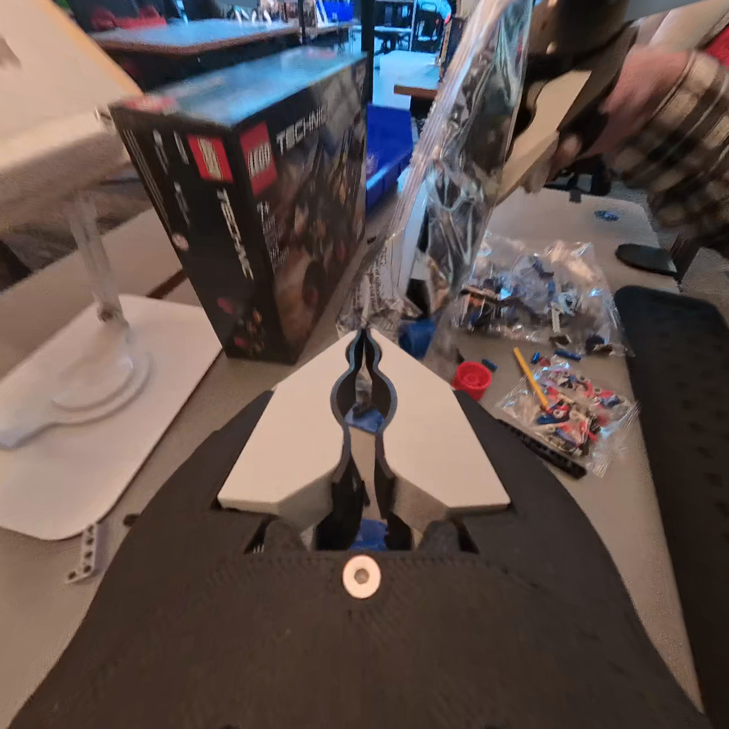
Camera distance of the spot at pixel (642, 56) (cm)? Just the number.
23.4
Next: the spot at pixel (606, 266) or the spot at pixel (256, 30), which is closer to the camera?
spot at pixel (606, 266)
Compare the spot at pixel (28, 691) with the spot at pixel (548, 13): which one is closer to the camera?
spot at pixel (28, 691)
At what distance from the camera does the spot at pixel (363, 381) appear (cm)? Just the number.
24.3
Less than 45 cm between the lens and the spot at pixel (612, 526)? Yes or no?
Yes.
